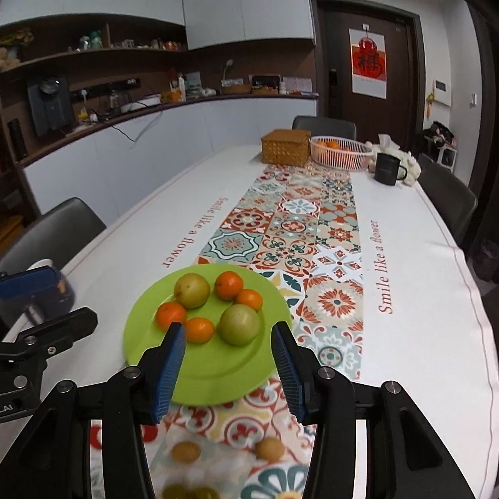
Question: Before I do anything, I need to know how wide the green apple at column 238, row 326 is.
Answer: 0.047 metres

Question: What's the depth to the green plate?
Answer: 0.257 metres

